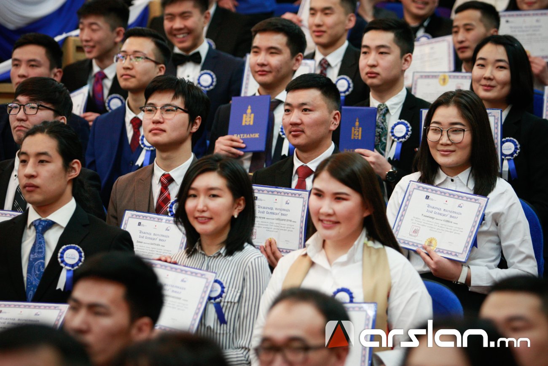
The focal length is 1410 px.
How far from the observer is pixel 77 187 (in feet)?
26.8

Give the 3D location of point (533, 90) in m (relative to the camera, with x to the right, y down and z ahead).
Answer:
(1.93, -0.68, 10.45)

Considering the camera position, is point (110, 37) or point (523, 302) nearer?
point (523, 302)

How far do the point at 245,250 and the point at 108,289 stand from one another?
1.88m

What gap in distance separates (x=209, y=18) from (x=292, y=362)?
402 inches

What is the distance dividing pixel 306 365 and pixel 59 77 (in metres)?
8.92

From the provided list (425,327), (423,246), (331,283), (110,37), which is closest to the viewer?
(425,327)

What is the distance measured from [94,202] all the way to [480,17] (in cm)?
510

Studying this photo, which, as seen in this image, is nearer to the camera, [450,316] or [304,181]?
[450,316]

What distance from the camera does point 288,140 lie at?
9.73 metres

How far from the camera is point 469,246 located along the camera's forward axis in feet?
24.2

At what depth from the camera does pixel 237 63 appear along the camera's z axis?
41.7 ft

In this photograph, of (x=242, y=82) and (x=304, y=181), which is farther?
(x=242, y=82)

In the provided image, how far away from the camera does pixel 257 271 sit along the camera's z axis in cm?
697

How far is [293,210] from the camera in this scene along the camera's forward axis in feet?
26.1

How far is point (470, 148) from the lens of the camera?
8039 mm

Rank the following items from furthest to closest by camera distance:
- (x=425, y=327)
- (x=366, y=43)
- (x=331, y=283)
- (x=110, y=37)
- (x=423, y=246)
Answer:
(x=110, y=37), (x=366, y=43), (x=423, y=246), (x=331, y=283), (x=425, y=327)

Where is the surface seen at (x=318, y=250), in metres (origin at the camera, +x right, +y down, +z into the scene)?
(0.21, 0.32, 6.60)

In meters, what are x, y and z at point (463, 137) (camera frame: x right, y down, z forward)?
(1.08, -0.26, 8.02)

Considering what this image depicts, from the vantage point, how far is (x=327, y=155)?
29.9ft

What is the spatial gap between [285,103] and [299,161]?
0.51m

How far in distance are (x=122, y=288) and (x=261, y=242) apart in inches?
106

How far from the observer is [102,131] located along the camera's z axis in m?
11.3
